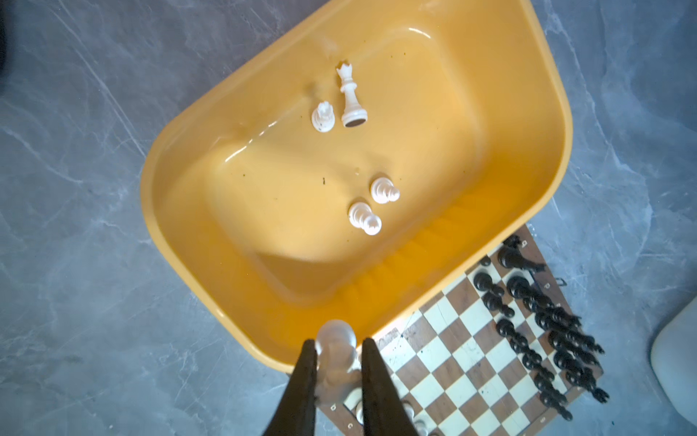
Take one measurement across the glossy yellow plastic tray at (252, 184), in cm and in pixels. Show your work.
Real size ≈ 24.5 cm
Edges: (192, 289), (541, 29)
Size in pixels = √((541 - 192)² + (289 - 29)²) = 435 px
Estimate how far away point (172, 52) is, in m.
0.174
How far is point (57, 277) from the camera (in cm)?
18.5
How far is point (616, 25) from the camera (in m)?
0.222
